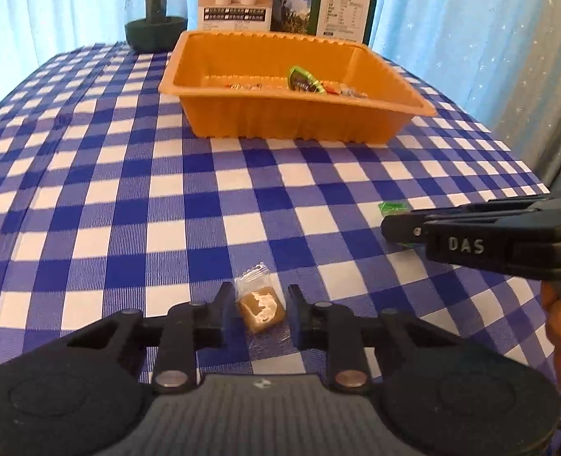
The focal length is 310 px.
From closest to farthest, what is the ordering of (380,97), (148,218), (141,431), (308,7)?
(141,431) → (148,218) → (380,97) → (308,7)

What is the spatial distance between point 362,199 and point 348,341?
0.643ft

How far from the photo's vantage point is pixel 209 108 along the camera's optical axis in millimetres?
252

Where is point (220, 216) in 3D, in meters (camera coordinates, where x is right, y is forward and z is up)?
(-0.045, 0.225, 0.009)

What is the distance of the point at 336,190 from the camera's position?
0.261 m

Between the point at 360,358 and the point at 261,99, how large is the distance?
23.2cm

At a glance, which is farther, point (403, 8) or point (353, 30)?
point (403, 8)

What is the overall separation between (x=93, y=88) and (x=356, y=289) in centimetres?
42.6

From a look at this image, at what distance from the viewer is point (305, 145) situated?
30.3cm

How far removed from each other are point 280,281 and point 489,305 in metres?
0.167

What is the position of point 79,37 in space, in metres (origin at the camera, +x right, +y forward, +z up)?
(-0.614, 0.661, 0.586)

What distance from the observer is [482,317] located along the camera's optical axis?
0.188m

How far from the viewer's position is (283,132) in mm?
296

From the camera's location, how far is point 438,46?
71.5 centimetres

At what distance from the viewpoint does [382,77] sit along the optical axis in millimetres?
348

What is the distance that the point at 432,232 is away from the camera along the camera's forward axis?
0.471 ft

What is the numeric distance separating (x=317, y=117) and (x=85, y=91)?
327mm

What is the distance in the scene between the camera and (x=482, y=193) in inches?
11.68

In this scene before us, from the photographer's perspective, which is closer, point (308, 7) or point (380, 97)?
point (380, 97)

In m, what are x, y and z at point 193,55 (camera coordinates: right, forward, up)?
(-0.112, 0.349, 0.227)

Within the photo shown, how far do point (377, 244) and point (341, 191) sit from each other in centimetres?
6.0

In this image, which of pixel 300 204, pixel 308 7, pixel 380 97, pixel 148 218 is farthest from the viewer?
pixel 308 7

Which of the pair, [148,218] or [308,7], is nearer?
[148,218]
